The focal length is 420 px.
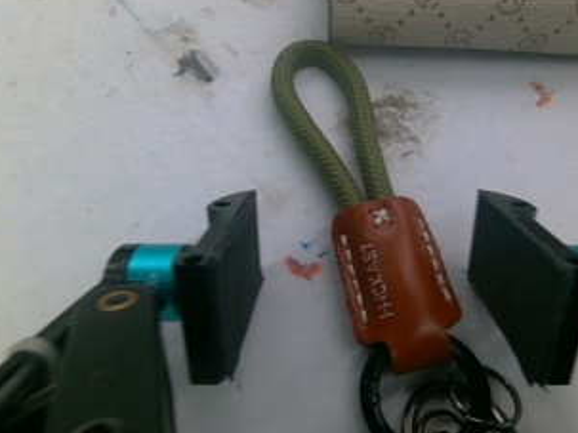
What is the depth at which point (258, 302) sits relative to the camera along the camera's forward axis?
105mm

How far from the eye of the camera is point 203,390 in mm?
96

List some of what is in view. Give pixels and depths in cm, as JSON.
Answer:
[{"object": "pouch", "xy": [508, 20], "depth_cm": 12.0}]

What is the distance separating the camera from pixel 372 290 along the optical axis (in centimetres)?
9.4

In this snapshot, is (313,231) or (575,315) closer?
(575,315)

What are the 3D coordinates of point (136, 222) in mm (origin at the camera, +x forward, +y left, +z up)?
(118, 41, -2)

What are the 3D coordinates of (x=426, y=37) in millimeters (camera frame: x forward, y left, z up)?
(127, -43, 57)

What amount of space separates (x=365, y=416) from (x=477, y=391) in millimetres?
26

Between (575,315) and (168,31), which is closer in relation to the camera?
(575,315)

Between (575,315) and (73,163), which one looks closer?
(575,315)

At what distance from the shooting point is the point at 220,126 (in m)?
0.132

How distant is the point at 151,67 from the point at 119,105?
1.8 cm

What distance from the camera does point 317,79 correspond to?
0.454ft

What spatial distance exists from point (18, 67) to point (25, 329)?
3.64 inches

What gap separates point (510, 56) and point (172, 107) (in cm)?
11.7

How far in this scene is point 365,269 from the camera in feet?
0.316

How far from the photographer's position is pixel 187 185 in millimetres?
122

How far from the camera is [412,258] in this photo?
0.308 feet
